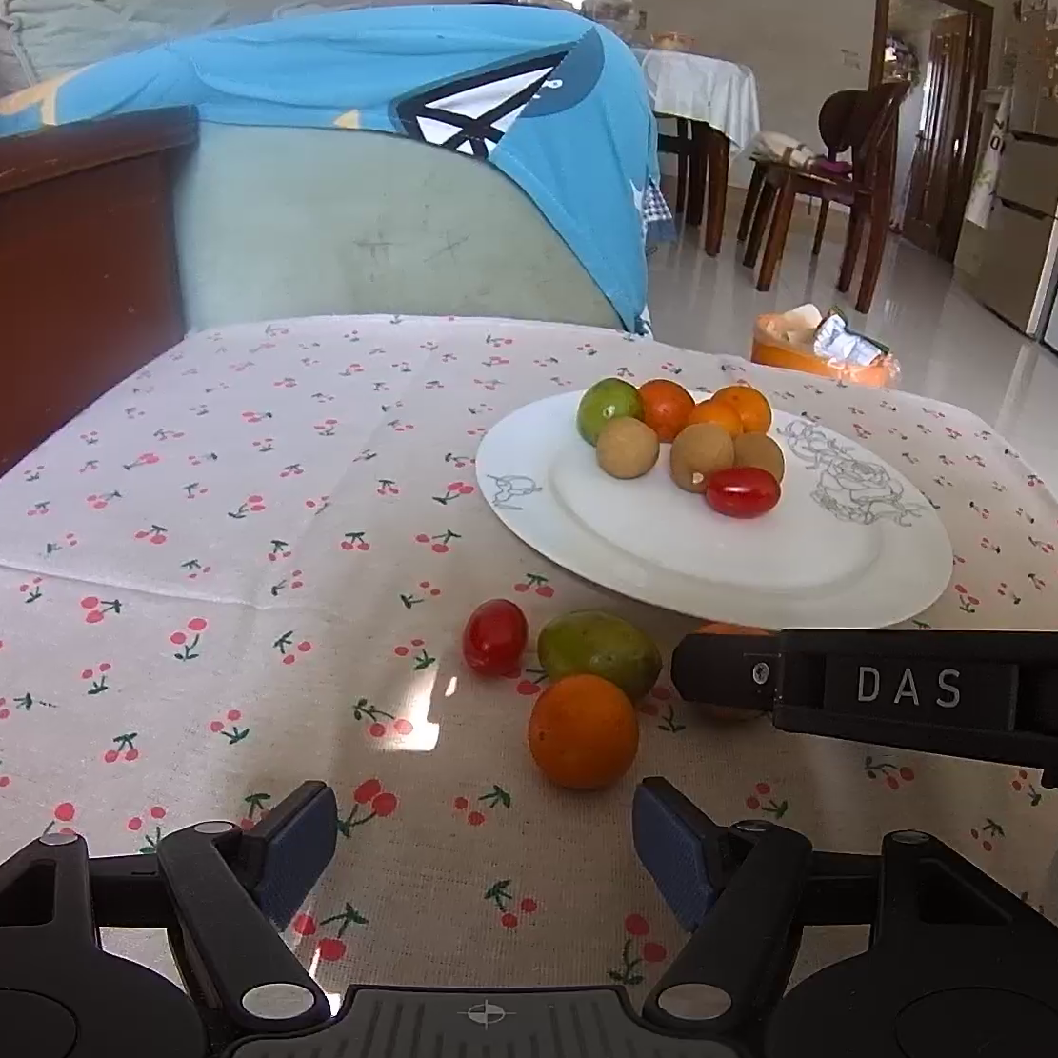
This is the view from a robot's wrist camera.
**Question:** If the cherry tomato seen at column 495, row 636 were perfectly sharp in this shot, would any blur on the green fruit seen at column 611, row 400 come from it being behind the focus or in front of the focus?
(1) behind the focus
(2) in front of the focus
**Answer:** 1

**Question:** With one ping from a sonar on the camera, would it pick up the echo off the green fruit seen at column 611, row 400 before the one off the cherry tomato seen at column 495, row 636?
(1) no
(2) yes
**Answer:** 1

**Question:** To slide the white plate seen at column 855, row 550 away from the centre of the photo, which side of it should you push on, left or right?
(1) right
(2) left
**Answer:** 2

